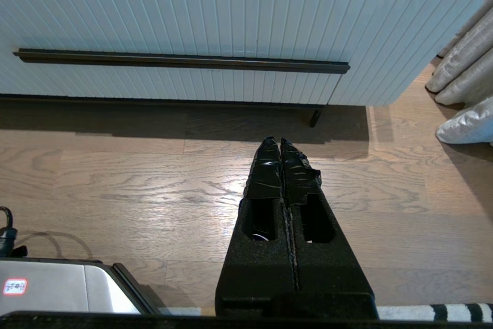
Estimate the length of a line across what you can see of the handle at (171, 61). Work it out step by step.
Actual span ~ 59.6 cm
Endpoints: (14, 55), (349, 68)
Span in the image = sqrt((349 - 14)**2 + (68 - 55)**2) = 335 px
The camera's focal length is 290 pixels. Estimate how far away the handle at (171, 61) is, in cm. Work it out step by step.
Distance from the camera = focal length * actual span / span in the image = 290 * 59.6 / 335 = 51.6 cm
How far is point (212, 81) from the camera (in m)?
0.59
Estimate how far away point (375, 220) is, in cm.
68.5
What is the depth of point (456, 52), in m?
0.72
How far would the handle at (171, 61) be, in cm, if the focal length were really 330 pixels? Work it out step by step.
Distance from the camera = focal length * actual span / span in the image = 330 * 59.6 / 335 = 58.7 cm
